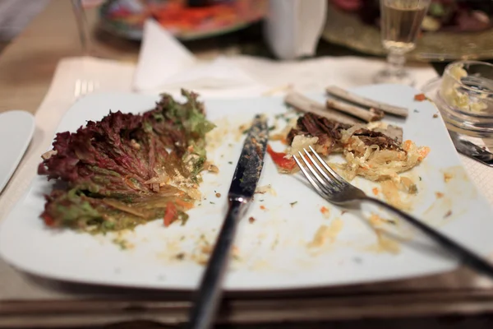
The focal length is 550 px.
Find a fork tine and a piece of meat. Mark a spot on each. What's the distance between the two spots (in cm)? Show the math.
Fork tine: at (310, 178), depth ≈ 39.1 cm
Piece of meat: at (318, 129), depth ≈ 42.8 cm
Offset across the image ≈ 3.9 cm
Depth offset = 42.8 - 39.1 = 3.7 cm
Total distance = √(offset across the image² + depth offset²) = √(3.9² + 3.7²) = 5.4 cm
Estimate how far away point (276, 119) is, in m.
0.465
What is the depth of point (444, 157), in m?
0.390
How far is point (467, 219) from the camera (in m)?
0.341
